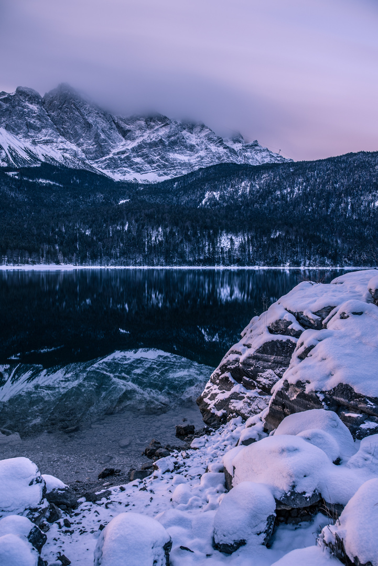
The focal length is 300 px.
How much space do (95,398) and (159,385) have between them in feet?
9.15

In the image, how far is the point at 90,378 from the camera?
14492 millimetres

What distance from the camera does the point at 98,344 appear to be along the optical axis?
20797 mm

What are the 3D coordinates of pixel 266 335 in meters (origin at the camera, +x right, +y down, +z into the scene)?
(2.74, 1.84, 10.67)

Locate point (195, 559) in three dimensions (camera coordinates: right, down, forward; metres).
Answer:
(0.08, 3.59, 3.92)

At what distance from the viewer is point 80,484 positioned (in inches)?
279

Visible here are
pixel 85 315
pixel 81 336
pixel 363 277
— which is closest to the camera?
pixel 363 277

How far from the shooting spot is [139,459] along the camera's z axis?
8.30m

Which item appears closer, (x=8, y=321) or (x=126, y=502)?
(x=126, y=502)

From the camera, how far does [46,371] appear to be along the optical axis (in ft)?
50.4

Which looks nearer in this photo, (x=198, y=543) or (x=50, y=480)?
(x=198, y=543)

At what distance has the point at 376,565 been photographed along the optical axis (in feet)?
9.18

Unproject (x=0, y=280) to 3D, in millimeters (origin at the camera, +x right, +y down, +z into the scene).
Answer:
(-40539, -507, 64875)

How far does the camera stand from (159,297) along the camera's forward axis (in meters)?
45.2

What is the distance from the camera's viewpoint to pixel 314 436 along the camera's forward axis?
16.9 feet

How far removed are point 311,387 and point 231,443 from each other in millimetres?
3082

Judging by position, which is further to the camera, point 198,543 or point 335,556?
point 198,543

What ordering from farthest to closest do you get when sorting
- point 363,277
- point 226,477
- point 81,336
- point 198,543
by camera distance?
point 81,336 > point 363,277 > point 226,477 > point 198,543

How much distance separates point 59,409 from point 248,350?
7.48 metres

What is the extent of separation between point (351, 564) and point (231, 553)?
1.57 m

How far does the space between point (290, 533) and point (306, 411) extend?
257cm

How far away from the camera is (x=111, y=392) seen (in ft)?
42.1

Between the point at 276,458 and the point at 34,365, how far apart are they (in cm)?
1531
